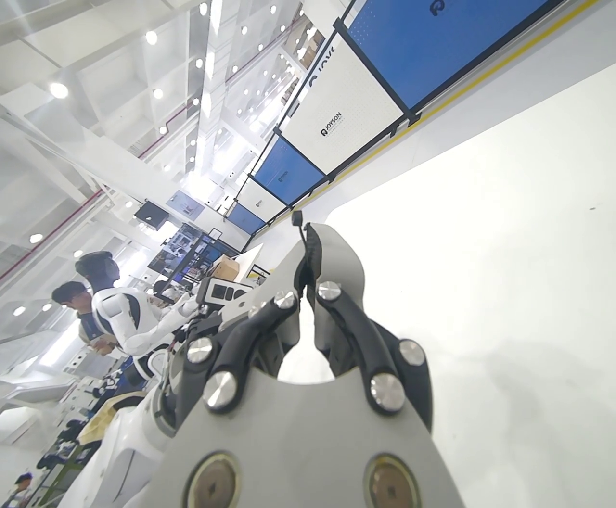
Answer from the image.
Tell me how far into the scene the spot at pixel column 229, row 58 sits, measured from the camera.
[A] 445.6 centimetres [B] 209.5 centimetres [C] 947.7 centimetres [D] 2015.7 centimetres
A
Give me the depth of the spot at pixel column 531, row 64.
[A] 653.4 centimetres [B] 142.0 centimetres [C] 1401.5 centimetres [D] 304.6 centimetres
B
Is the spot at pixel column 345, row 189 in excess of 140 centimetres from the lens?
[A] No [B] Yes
B
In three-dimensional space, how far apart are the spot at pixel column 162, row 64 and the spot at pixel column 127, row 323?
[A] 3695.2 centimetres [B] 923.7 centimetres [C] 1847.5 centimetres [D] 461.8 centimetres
D
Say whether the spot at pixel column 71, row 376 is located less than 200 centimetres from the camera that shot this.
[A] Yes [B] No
B
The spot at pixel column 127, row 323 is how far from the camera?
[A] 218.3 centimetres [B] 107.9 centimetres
B
